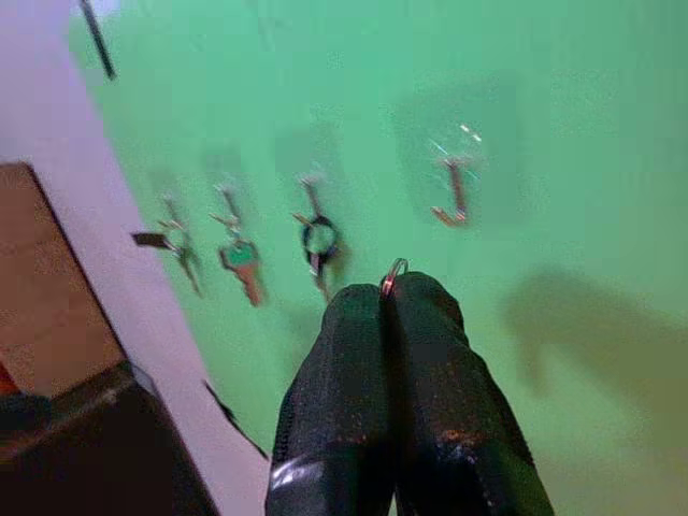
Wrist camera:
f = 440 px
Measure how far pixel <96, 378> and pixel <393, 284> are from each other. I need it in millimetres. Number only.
843

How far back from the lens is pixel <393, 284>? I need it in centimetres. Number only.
9.7

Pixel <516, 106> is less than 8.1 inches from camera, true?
Yes

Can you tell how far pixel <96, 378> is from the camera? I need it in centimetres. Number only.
77.4

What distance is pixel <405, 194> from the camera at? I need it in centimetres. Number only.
18.3

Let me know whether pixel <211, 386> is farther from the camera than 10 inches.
Yes

